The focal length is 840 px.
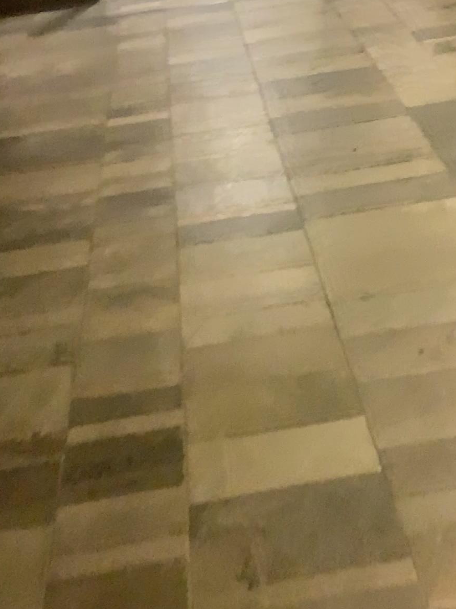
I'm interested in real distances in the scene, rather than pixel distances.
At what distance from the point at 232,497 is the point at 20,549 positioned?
475mm

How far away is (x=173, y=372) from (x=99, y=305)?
18.4 inches

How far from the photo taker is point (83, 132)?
3.98 m

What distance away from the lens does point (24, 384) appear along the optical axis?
7.85 ft

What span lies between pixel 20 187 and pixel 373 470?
220cm

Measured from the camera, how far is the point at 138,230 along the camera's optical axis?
307 cm

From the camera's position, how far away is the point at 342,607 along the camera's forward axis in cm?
161

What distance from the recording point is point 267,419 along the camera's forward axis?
6.91 ft

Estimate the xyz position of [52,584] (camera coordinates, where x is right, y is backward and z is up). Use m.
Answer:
(-0.37, -1.77, -0.58)

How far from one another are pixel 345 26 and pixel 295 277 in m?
2.73

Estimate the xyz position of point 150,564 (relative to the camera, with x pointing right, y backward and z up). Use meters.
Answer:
(-0.16, -1.78, -0.55)

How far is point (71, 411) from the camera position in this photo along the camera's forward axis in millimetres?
2256

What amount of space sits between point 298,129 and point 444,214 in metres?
1.02

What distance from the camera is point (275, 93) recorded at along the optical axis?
4.07 meters

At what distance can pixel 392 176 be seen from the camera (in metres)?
3.17

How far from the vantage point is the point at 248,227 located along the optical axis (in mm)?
2978

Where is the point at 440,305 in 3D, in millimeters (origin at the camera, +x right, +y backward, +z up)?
(619, -2414, -3)
